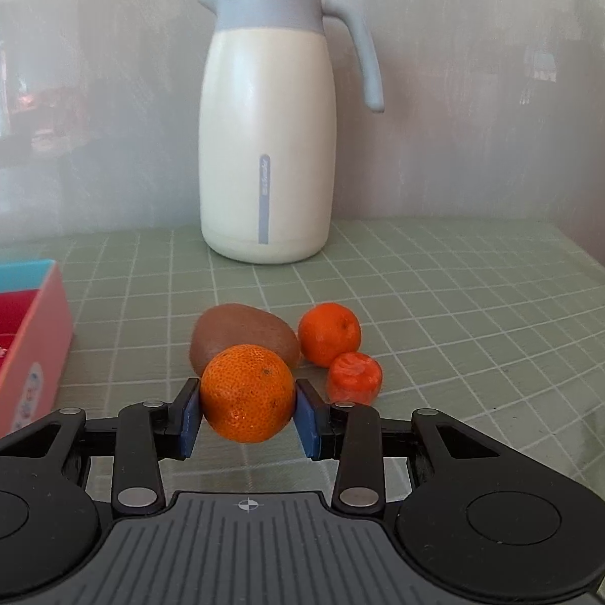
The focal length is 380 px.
- Suppose a radar at the camera lens pinged once. Would the echo off the jug arrive after the echo off the orange at (247, 384)?
1. yes 2. no
- 1.
- If the orange at (247, 384) were moved to exactly where the jug is, would it look smaller in the photo?
1. yes 2. no
- 1.
